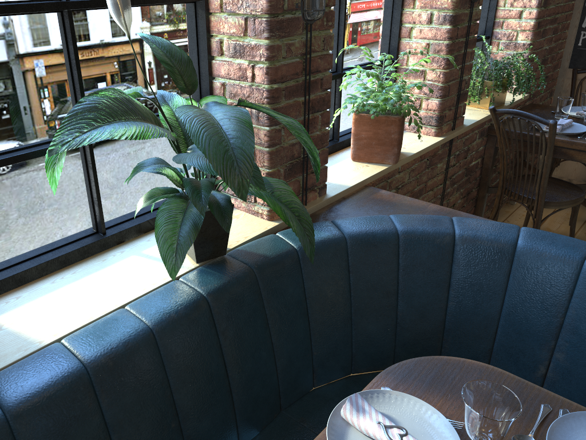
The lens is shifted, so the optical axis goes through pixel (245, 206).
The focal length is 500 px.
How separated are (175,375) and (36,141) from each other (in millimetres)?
689

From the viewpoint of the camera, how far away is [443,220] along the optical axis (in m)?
1.62

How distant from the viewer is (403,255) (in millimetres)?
1570

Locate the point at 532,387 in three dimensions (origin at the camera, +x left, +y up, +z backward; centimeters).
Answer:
(-67, -42, -117)

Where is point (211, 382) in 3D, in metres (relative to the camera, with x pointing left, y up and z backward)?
(0.08, -0.44, -1.28)

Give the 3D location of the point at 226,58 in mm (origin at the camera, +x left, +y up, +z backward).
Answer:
(58, 461, -1563)

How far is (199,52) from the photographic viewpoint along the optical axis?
1603mm

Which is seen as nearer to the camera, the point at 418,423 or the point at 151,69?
the point at 418,423

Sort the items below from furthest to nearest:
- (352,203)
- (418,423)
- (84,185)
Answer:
(352,203)
(84,185)
(418,423)

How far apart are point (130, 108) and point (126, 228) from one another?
53 cm

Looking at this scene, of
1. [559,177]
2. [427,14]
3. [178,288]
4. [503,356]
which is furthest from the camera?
[559,177]

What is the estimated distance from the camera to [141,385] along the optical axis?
1133mm

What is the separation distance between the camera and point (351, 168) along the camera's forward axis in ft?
6.80

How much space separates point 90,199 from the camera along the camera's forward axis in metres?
1.47

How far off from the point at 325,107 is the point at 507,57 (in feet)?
5.64

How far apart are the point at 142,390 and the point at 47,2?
3.05 ft

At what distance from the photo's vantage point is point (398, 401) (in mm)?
1130

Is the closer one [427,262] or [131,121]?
[131,121]

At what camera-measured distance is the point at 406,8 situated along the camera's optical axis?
7.71ft

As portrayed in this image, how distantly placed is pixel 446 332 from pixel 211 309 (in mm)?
802

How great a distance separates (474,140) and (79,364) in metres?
2.50

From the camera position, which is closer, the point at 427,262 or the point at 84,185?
the point at 84,185

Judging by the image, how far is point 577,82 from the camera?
3.67m
